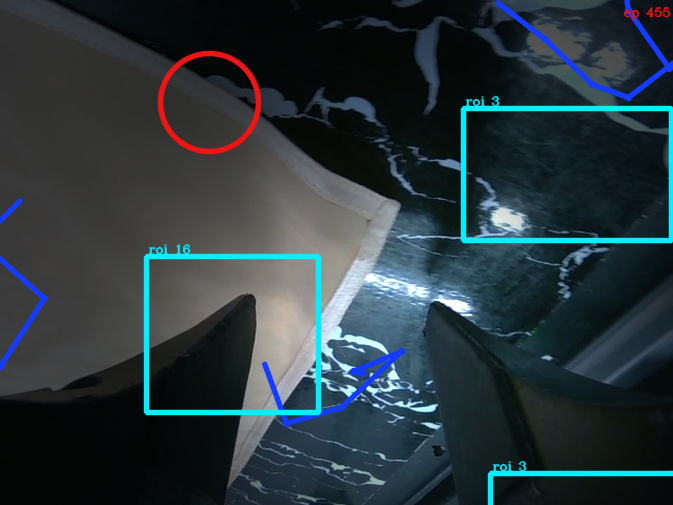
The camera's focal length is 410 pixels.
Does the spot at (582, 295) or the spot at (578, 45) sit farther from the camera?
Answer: the spot at (582, 295)
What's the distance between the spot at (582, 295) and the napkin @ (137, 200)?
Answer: ~16.9 centimeters
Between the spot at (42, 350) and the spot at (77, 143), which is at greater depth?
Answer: the spot at (42, 350)
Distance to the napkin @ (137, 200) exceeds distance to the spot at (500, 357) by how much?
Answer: ~6.0 centimeters
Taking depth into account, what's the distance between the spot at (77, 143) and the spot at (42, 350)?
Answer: ~15.1 centimeters
